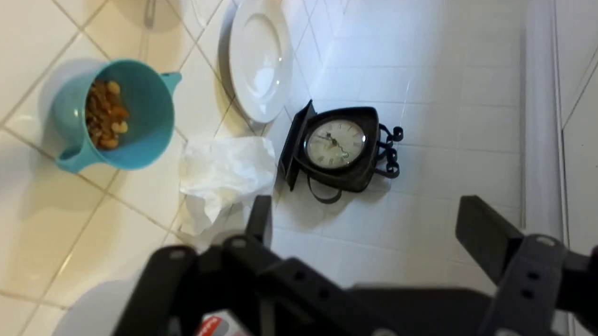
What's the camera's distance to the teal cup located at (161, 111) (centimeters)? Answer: Around 35.3cm
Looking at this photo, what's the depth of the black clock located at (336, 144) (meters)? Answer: Around 0.724m
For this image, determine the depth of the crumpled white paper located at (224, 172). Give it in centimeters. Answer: Around 50.7cm
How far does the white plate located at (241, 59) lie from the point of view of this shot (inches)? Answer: Around 21.6in
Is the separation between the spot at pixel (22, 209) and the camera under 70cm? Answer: Yes
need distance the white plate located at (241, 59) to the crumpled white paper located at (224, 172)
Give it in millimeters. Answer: Around 184mm
